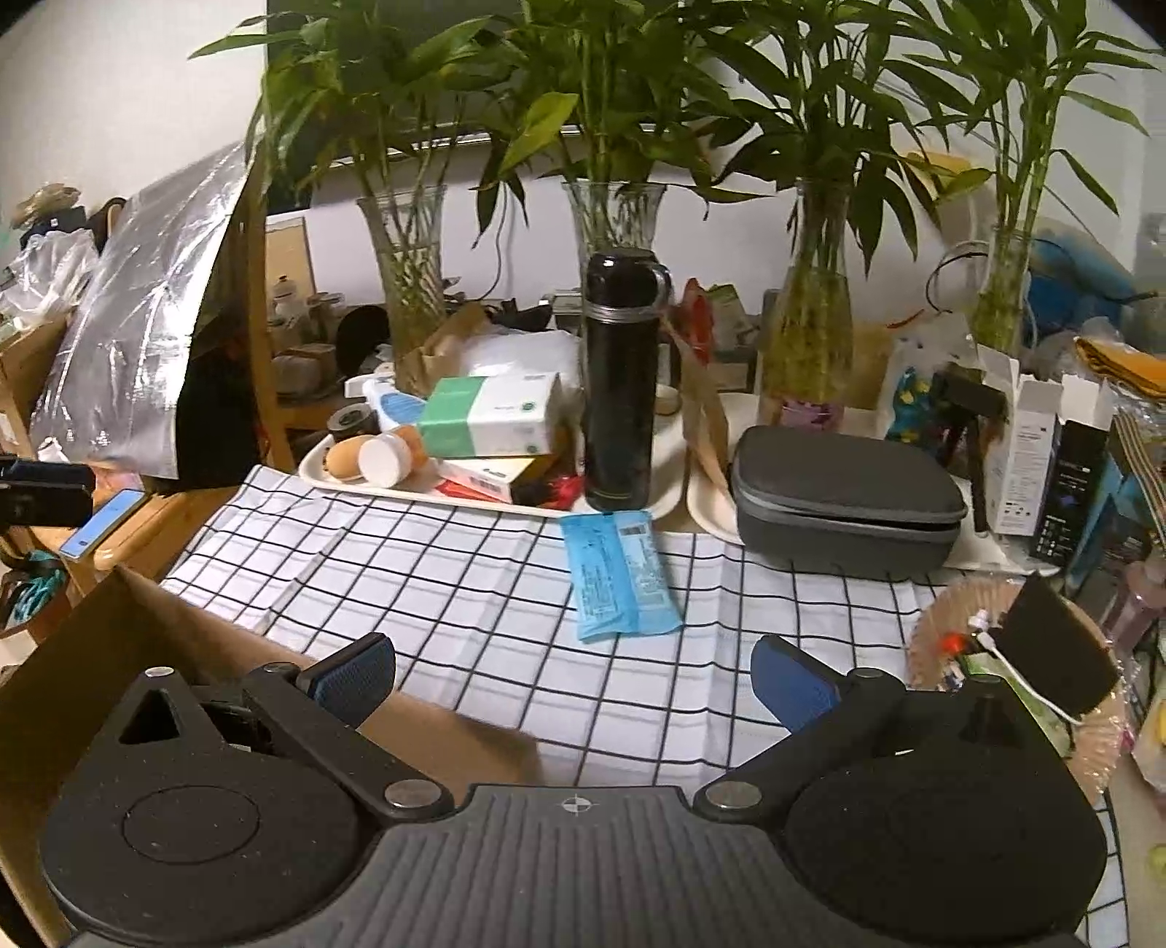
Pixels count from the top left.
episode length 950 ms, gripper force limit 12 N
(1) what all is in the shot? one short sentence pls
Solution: Leafy plants in glass vases, a tall bottle, a zip case, a packet, some boxes and a cardboard box sit around a table, with the gripper in front.
(2) Please tell me the depth of the black flask at x=620, y=380 as seen from the camera.
Solution: about 445 mm
(3) Between the object at x=933, y=642 and the checked cloth at x=452, y=584, what's the distance?
Solution: about 395 mm
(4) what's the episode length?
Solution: The episode length is 950 ms.
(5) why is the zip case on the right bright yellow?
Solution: It isn't, it's dark grey.
(6) Grasp planning: width of the blue soft packet at x=620, y=577?
Solution: about 76 mm
(7) dist the black flask at x=620, y=380 to the green-and-white tissue pack at x=496, y=416?
Solution: about 128 mm
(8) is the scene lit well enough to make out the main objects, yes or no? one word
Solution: Yes
